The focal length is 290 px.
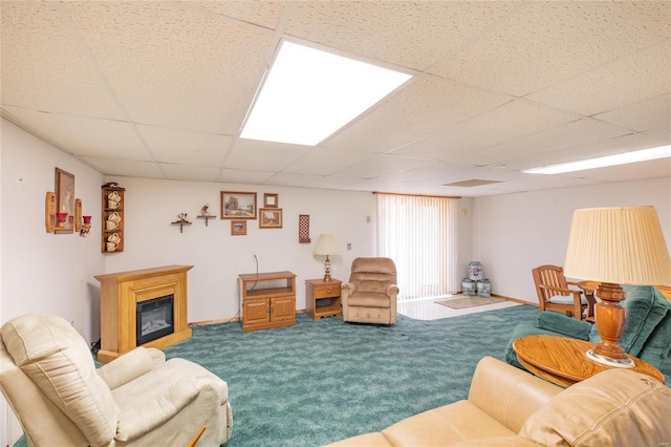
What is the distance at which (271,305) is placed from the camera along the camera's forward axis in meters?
4.33

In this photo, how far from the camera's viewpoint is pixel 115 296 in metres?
3.17

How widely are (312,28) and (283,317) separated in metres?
4.03

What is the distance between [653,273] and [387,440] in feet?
4.85

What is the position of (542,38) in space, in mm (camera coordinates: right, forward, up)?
(762, 1074, 681)

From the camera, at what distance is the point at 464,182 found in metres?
4.48

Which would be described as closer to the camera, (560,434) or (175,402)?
(560,434)

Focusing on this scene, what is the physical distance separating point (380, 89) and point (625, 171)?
4.06 m

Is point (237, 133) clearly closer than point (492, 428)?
No

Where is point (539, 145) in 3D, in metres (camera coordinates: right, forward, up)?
(1.75, 2.50, 0.67)

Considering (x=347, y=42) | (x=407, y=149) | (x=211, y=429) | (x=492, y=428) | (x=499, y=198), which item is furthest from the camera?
(x=499, y=198)

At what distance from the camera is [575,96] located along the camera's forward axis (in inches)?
60.7

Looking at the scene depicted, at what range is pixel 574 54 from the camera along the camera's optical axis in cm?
117

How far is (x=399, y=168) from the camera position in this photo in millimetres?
3426

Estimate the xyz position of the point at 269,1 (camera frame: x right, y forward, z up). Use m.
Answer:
(-0.20, 0.90, 0.69)

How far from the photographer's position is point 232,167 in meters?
3.40

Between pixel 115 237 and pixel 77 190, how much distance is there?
104 centimetres

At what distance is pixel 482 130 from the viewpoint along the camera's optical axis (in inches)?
83.3

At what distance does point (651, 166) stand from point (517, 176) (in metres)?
1.31

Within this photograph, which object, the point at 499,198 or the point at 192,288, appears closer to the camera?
the point at 192,288

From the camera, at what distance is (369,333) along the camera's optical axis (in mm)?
4082

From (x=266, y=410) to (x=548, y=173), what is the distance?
4273 millimetres

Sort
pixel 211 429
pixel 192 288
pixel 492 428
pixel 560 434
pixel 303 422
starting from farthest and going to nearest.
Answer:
pixel 192 288 → pixel 303 422 → pixel 211 429 → pixel 492 428 → pixel 560 434
